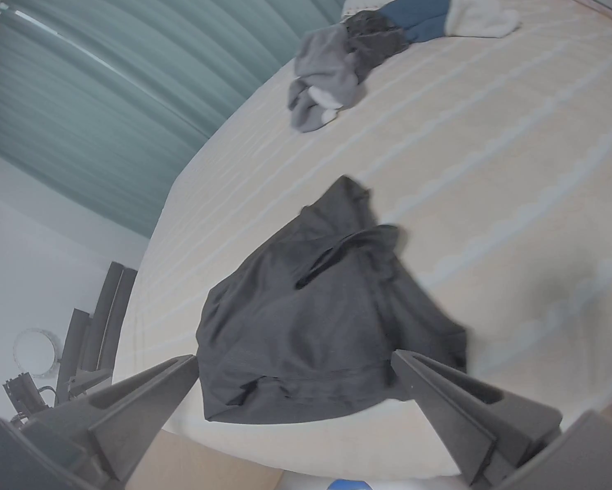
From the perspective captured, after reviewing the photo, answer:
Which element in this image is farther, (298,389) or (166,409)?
(298,389)

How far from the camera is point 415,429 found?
4.59 inches

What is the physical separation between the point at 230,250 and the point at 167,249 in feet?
1.568

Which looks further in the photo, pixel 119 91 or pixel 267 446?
pixel 119 91

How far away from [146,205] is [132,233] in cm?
56.1

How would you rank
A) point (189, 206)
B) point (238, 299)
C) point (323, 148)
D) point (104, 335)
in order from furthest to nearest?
point (104, 335)
point (189, 206)
point (323, 148)
point (238, 299)

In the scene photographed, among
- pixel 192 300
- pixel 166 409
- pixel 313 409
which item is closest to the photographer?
pixel 166 409

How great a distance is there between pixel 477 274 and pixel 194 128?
1851mm

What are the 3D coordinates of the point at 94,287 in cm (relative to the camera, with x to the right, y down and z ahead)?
(-220.7, 42.9, 159.1)

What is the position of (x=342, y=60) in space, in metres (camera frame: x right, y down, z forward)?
(0.074, -0.347, 0.328)

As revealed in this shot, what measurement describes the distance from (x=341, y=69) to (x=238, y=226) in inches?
13.36

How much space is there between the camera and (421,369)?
0.069 meters

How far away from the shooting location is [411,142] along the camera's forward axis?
0.763 ft

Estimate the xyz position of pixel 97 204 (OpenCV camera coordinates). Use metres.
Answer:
(-2.312, -0.474, 1.723)

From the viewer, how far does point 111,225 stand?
1945 millimetres

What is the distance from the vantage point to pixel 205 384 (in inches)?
9.33

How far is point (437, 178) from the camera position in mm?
195

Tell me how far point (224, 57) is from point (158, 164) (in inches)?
42.36

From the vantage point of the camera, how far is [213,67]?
1.090 meters

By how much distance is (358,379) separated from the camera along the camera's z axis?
14.6cm

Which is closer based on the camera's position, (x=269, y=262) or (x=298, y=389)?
(x=298, y=389)

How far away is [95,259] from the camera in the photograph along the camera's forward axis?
5.505 ft

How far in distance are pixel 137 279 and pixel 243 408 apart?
103.6 centimetres
